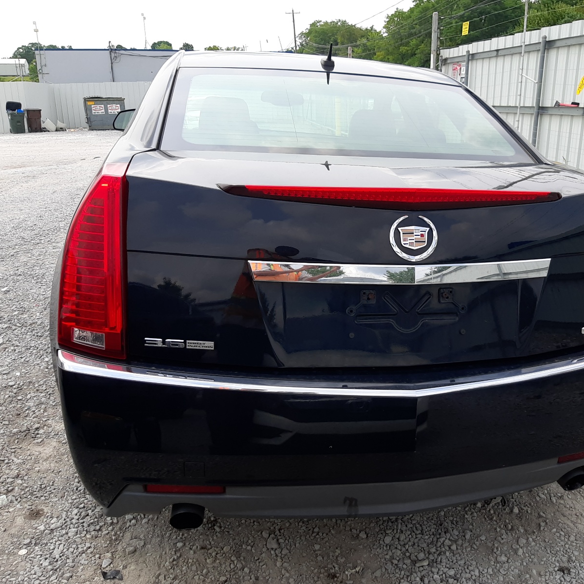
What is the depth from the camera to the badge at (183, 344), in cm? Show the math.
Opposite edges: (144, 341), (214, 345)
Physical size across the line of sight ≈ 15.9 cm
Size in pixels = sqrt((214 - 144)^2 + (345 - 341)^2) = 70 px
Focal length ≈ 580 px
Depth = focal length * physical size / size in pixels = 580 * 15.9 / 70 = 131.7 cm
